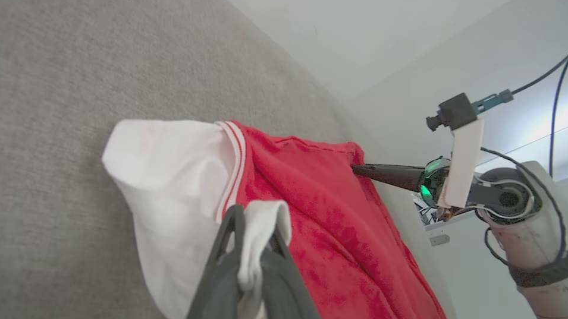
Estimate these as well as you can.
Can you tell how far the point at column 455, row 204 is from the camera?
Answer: 0.303 m.
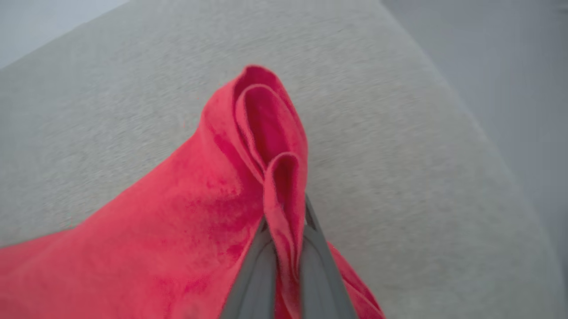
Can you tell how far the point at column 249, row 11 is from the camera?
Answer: 0.245 m.
